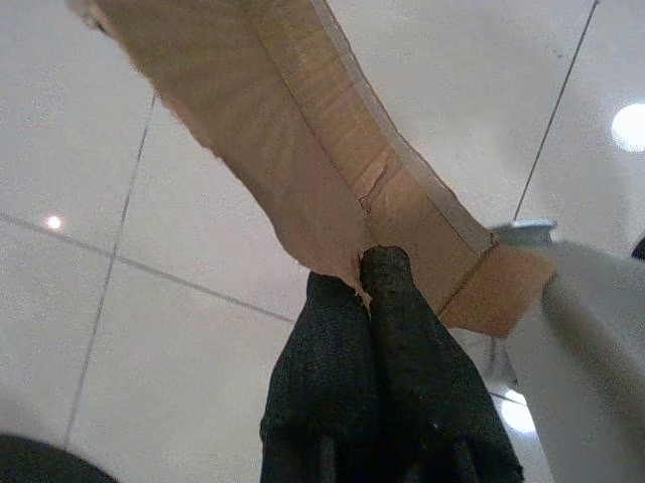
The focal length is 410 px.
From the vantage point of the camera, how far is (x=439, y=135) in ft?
1.78

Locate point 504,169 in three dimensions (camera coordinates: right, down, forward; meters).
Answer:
(0.235, -0.097, 0.535)

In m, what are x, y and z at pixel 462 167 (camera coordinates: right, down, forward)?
(0.182, -0.100, 0.542)

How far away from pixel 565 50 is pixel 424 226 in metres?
0.52

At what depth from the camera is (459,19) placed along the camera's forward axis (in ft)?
1.73

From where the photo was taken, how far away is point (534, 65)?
52.2cm

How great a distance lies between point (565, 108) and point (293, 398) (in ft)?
1.95

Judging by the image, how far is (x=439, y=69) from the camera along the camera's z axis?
0.53 m

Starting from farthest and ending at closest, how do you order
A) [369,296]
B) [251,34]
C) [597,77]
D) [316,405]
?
[597,77] → [251,34] → [369,296] → [316,405]

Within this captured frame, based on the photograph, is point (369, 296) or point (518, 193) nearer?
point (369, 296)

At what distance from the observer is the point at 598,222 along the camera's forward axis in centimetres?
52.4

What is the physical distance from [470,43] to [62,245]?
67.6 centimetres

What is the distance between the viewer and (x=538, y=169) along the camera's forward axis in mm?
533

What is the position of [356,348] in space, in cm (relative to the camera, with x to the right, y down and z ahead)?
(0.5, 1.7, 6.5)

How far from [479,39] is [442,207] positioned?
482 millimetres

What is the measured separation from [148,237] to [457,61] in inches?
20.03

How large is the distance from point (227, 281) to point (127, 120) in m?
0.29

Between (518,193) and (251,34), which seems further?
(518,193)

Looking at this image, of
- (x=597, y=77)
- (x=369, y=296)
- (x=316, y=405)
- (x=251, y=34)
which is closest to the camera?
(x=316, y=405)

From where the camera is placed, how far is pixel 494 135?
534 mm

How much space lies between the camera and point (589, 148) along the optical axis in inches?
20.57

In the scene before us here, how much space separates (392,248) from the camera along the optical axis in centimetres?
9.7

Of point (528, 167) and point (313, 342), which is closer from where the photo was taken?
point (313, 342)
